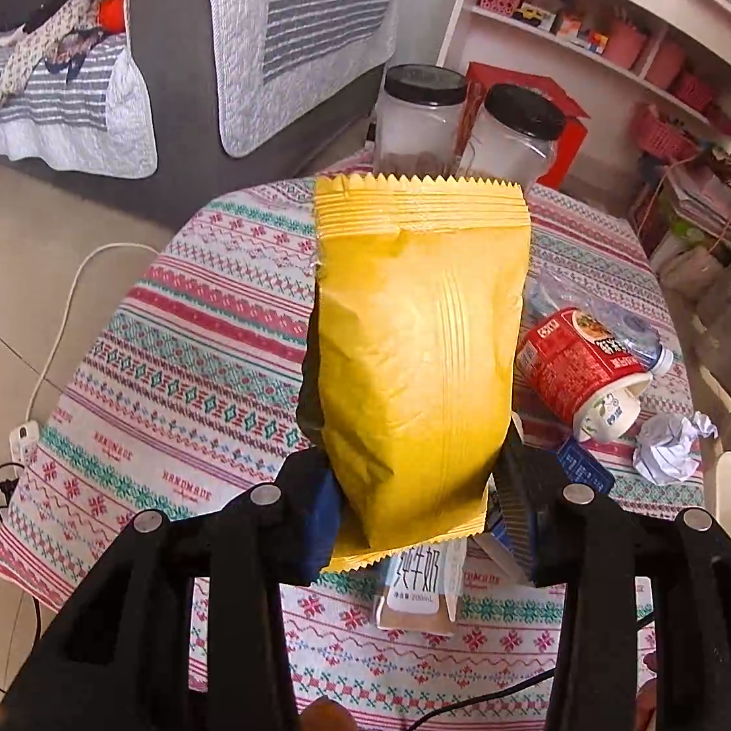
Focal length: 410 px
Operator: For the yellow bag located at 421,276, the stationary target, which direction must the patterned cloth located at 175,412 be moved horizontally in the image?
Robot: right
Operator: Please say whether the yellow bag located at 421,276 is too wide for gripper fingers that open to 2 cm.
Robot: Yes.
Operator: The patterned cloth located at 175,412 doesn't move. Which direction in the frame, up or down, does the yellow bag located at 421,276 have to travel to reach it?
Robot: down
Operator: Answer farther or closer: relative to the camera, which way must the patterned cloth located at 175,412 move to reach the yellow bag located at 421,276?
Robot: closer
